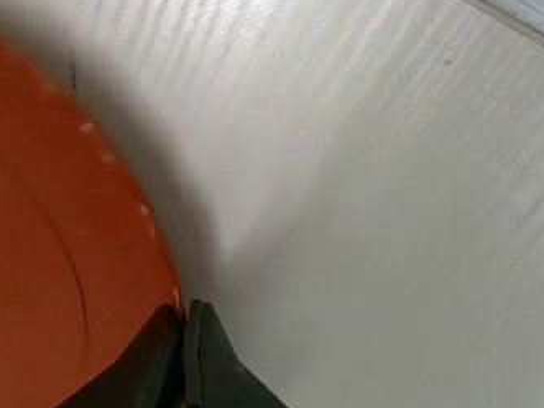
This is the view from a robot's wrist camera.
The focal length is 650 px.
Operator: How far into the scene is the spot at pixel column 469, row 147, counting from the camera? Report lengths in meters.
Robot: Approximately 0.133 meters.
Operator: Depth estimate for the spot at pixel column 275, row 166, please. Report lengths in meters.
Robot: Estimated at 0.141 meters.
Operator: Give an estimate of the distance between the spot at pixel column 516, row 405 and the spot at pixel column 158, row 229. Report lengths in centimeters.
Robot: I'd say 9.2 centimeters.
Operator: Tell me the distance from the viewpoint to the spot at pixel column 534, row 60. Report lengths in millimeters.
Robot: 125 millimeters from the camera.
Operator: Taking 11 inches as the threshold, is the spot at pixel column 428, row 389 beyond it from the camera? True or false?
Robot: false
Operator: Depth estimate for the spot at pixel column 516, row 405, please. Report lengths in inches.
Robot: Roughly 6.0 inches from the viewpoint.
